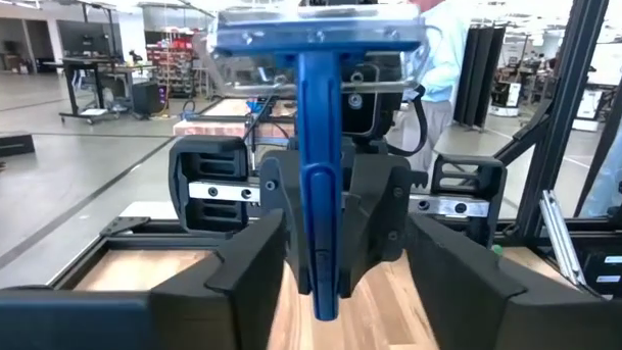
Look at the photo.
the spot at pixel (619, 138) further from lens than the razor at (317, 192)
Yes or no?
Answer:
yes
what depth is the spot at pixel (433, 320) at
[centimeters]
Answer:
8.6 centimeters
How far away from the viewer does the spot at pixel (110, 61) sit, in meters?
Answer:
4.708 meters
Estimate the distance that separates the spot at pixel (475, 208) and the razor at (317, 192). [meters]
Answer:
0.136 meters
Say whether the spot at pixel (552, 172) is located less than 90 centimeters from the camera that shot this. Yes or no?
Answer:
yes
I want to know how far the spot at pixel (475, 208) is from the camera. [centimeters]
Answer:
18.5 centimeters
